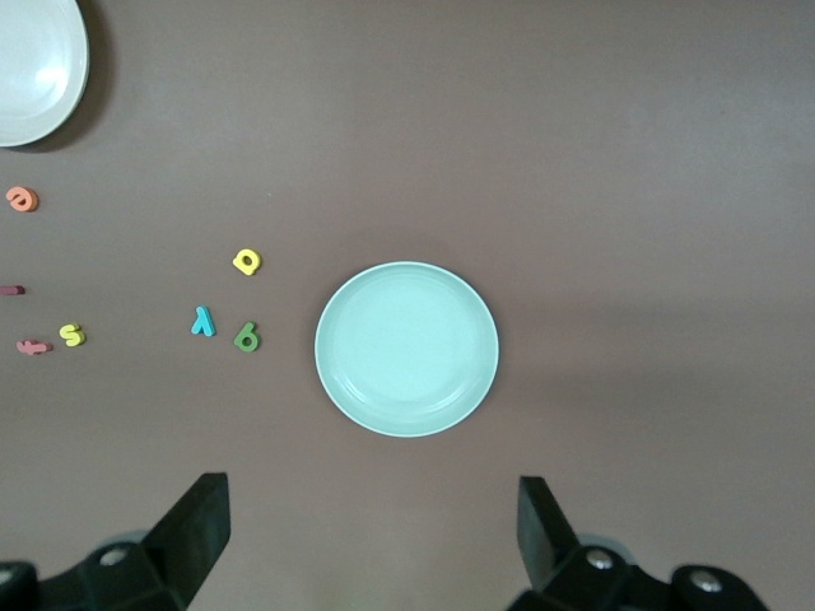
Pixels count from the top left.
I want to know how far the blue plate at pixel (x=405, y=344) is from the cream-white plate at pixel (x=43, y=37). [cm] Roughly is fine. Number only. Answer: 48
